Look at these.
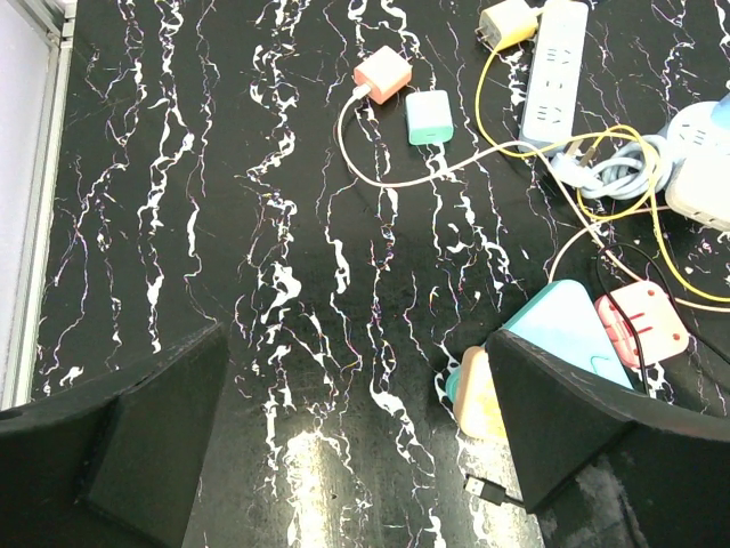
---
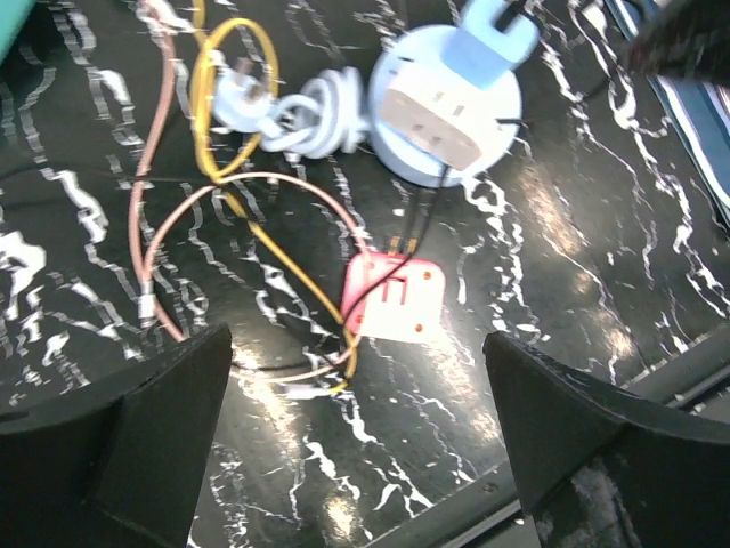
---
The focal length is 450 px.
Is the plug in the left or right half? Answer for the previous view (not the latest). Right.
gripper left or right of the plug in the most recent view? Right.
